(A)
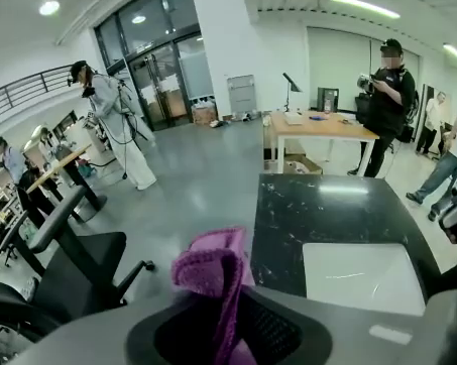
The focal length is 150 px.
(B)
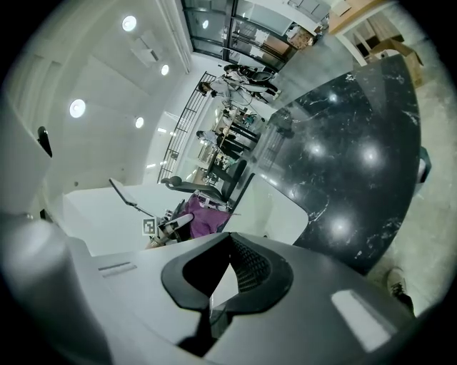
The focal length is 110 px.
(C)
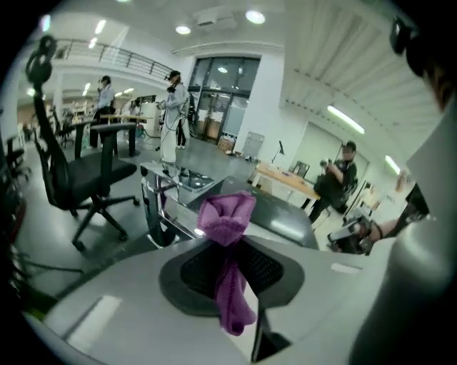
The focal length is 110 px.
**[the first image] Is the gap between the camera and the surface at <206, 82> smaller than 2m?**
no

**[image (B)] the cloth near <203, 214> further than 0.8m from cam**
no

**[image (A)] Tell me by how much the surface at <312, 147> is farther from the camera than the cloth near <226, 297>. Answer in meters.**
2.34

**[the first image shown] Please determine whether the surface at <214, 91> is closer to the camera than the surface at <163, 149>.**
no

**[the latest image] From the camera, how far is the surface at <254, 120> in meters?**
3.53

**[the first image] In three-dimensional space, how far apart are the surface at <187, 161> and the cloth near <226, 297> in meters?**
2.23

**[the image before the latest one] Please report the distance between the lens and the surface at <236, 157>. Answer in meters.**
3.39

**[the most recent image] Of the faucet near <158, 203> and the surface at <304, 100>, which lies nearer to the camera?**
faucet near <158, 203>

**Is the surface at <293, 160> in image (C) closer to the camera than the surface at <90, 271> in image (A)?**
no

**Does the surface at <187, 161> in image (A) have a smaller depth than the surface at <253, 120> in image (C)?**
yes

